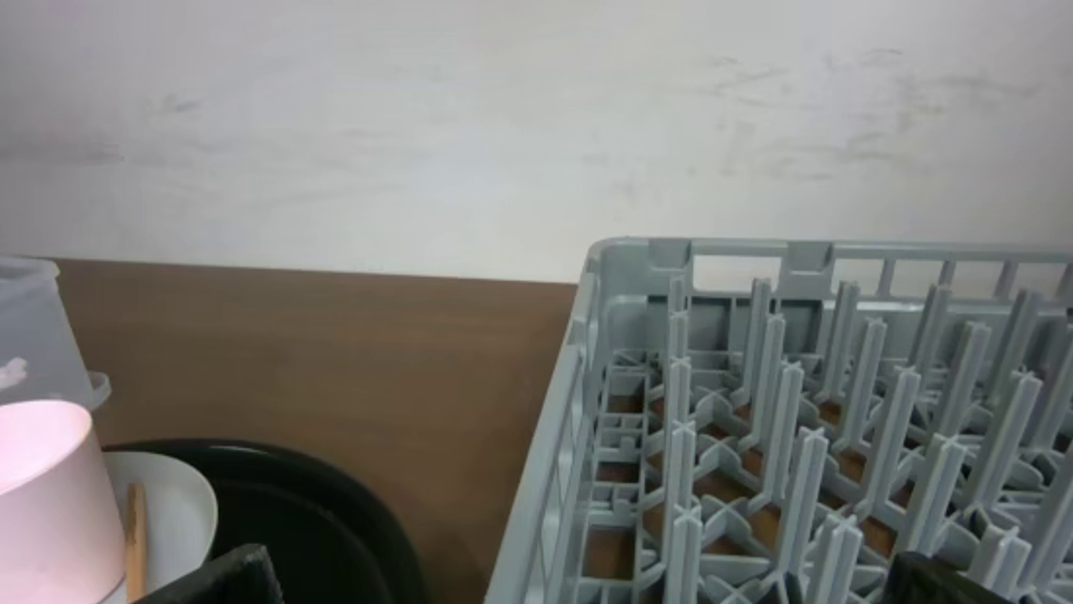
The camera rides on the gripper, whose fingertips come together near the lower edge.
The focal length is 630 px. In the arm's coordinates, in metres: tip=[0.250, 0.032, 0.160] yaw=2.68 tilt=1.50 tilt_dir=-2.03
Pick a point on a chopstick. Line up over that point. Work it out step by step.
Chopstick: pixel (135, 554)
Going straight down, the gripper lands: below the picture
Error right in the picture: about -0.222 m
Error up in the picture: about 0.153 m
Picture right, in the arm's axes = (cos(yaw), sin(yaw)) = (cos(2.68), sin(2.68)) = (-0.895, 0.445)
Picture up, in the arm's axes = (-sin(yaw), cos(yaw)) = (-0.445, -0.895)
Move = error right * picture right + error up * picture up = -0.222 * (-0.895, 0.445) + 0.153 * (-0.445, -0.895) = (0.131, -0.236) m
Target = tip + move = (0.250, 0.032) + (0.131, -0.236) = (0.381, -0.204) m
Length of the move = sqrt(0.131^2 + (-0.236)^2) = 0.270 m
Lined up already (within 0.02 m)? 0.270 >= 0.02, so no
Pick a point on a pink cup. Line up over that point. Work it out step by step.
Pink cup: pixel (39, 513)
Going straight down, the gripper lands: below the picture
Error right in the picture: about -0.220 m
Error up in the picture: about 0.122 m
Picture right, in the arm's axes = (cos(yaw), sin(yaw)) = (cos(2.68), sin(2.68)) = (-0.895, 0.445)
Picture up, in the arm's axes = (-sin(yaw), cos(yaw)) = (-0.445, -0.895)
Move = error right * picture right + error up * picture up = -0.220 * (-0.895, 0.445) + 0.122 * (-0.445, -0.895) = (0.143, -0.207) m
Target = tip + move = (0.250, 0.032) + (0.143, -0.207) = (0.393, -0.175) m
Length of the move = sqrt(0.143^2 + (-0.207)^2) = 0.252 m
Lined up already (within 0.02 m)? 0.252 >= 0.02, so no
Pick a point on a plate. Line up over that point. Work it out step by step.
Plate: pixel (182, 507)
Going straight down, the gripper lands: below the picture
Error right in the picture: about -0.223 m
Error up in the picture: about 0.194 m
Picture right, in the arm's axes = (cos(yaw), sin(yaw)) = (cos(2.68), sin(2.68)) = (-0.895, 0.445)
Picture up, in the arm's axes = (-sin(yaw), cos(yaw)) = (-0.445, -0.895)
Move = error right * picture right + error up * picture up = -0.223 * (-0.895, 0.445) + 0.194 * (-0.445, -0.895) = (0.113, -0.273) m
Target = tip + move = (0.250, 0.032) + (0.113, -0.273) = (0.363, -0.241) m
Length of the move = sqrt(0.113^2 + (-0.273)^2) = 0.295 m
Lined up already (within 0.02 m)? 0.295 >= 0.02, so no
